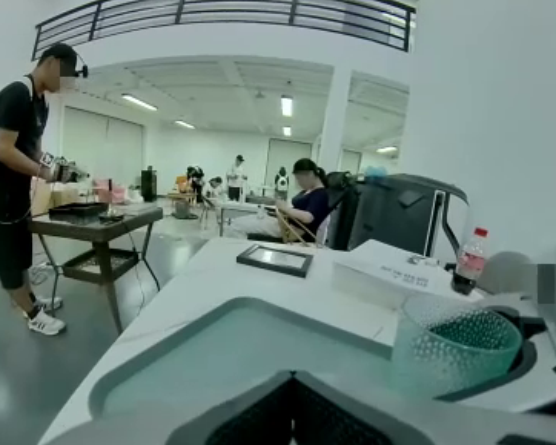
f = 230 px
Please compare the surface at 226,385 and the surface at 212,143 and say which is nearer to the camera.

the surface at 226,385

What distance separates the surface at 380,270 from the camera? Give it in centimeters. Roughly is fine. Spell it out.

forty centimetres

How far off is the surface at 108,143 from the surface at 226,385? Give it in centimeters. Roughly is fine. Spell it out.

six hundred forty-five centimetres

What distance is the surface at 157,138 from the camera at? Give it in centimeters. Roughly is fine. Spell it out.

five hundred thirty-nine centimetres

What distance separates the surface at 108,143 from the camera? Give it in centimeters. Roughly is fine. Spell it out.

four hundred eighty-three centimetres

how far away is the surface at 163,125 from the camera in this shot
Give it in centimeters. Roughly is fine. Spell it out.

five hundred thirty-four centimetres

